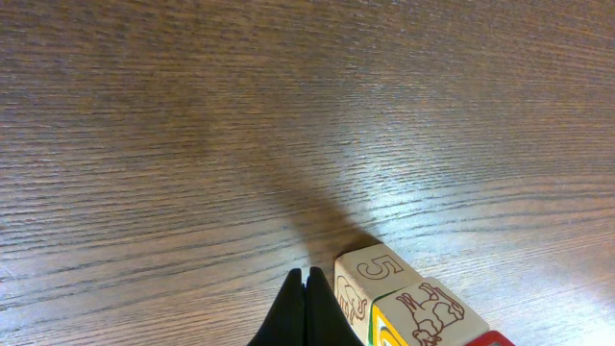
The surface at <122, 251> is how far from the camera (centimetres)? 11.4 cm
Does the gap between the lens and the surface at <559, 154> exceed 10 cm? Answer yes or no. yes
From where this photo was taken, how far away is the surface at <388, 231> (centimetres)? 16.0 cm
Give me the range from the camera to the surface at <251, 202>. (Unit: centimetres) 12.6 cm
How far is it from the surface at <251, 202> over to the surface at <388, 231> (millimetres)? 75 mm
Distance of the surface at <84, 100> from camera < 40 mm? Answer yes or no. no
